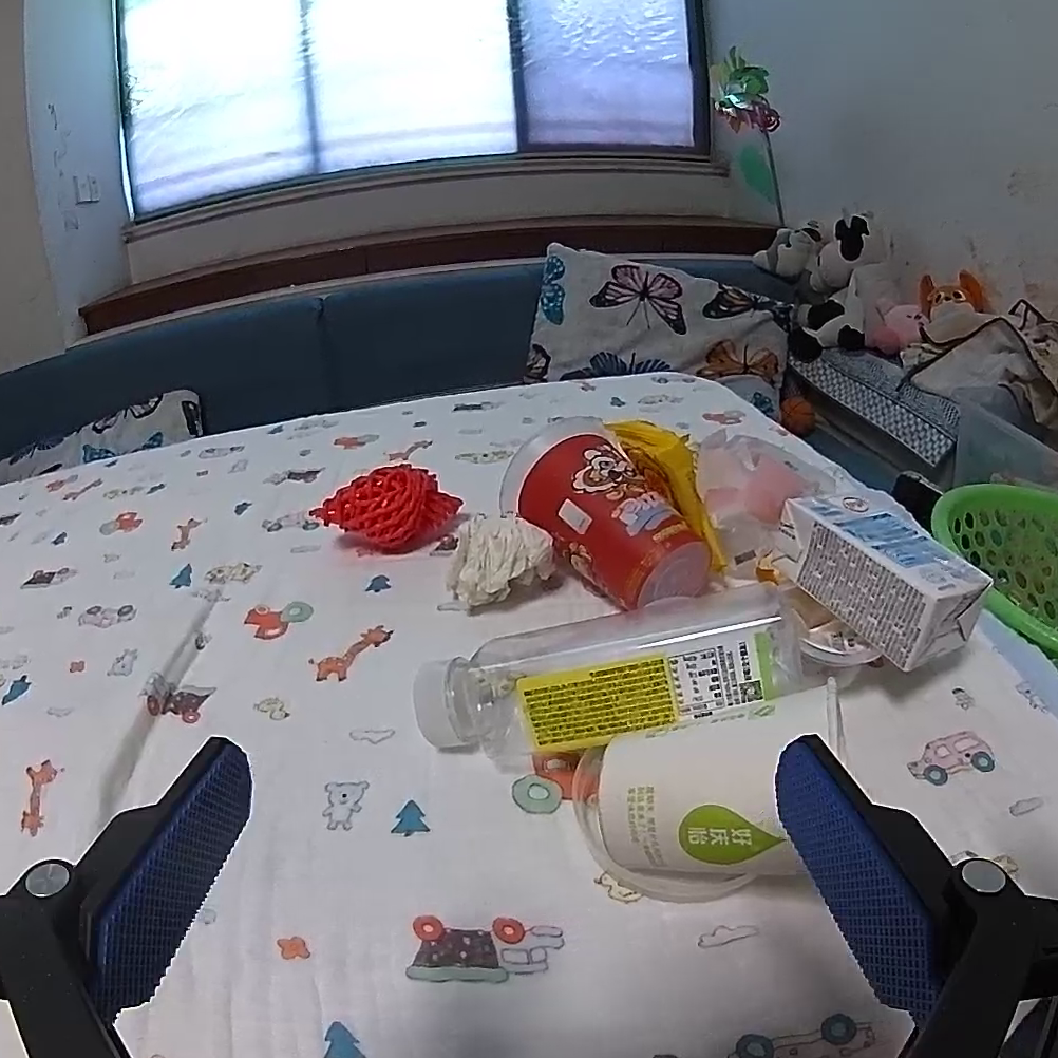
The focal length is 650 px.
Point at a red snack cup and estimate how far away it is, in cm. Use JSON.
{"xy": [570, 483], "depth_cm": 37.1}
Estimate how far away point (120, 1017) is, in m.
0.171
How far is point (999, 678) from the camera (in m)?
0.288
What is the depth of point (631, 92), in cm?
180.7
